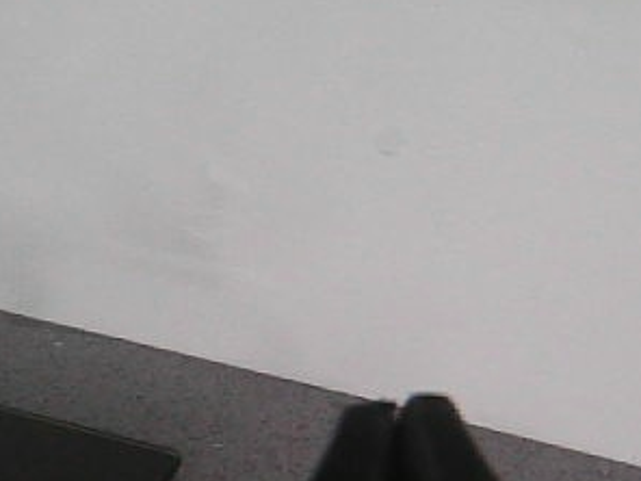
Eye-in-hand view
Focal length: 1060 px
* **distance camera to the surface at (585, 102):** 52.0 cm.
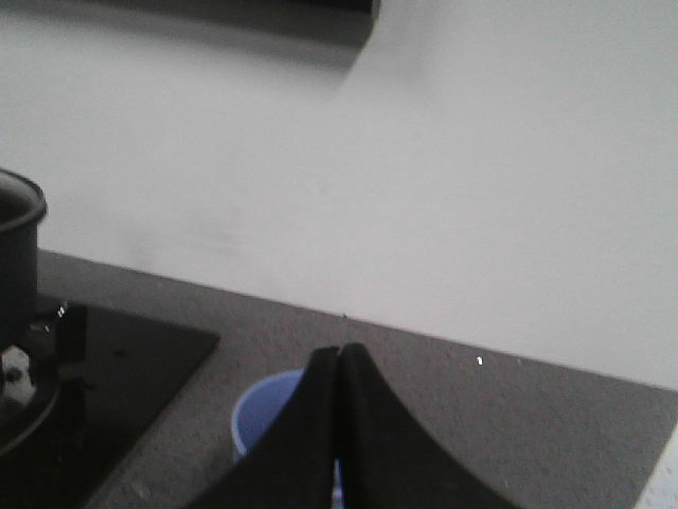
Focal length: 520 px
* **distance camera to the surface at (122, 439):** 34.8 cm.
